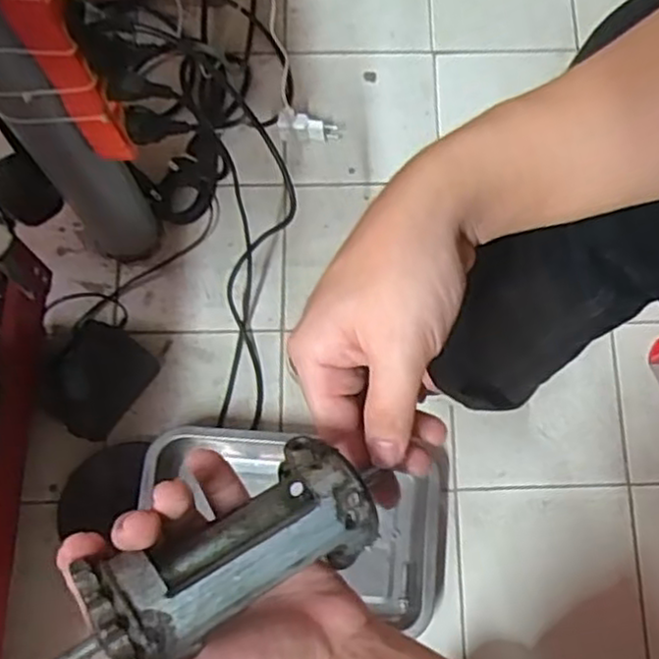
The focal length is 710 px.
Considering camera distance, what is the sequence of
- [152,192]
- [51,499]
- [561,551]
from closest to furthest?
[561,551] → [51,499] → [152,192]

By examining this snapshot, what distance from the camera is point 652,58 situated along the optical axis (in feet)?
0.966

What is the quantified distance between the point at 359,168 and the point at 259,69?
0.202 m

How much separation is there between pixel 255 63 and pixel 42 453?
0.586 meters

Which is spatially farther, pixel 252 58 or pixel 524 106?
pixel 252 58

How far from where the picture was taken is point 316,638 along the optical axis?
0.256 meters

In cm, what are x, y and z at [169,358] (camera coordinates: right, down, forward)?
(-18.9, 4.1, 89.5)

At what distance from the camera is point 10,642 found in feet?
2.647

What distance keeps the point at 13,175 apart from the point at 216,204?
0.746 feet

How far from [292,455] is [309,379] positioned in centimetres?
3.7

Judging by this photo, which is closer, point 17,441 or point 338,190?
point 17,441

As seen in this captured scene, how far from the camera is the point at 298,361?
30.3cm

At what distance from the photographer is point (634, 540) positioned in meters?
0.765

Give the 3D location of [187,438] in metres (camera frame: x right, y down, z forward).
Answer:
(-0.152, 0.122, 0.792)

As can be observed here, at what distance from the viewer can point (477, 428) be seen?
2.666 ft

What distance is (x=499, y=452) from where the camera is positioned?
808 millimetres

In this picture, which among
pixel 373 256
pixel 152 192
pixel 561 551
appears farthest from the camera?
pixel 152 192

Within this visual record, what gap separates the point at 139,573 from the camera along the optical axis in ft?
0.815

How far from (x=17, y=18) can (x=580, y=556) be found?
2.395 ft

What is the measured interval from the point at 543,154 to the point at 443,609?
583mm

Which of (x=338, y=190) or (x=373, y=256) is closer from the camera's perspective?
(x=373, y=256)

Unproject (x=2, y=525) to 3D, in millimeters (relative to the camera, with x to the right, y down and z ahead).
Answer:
(-336, 209, 767)

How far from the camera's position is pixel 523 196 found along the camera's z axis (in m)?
0.296
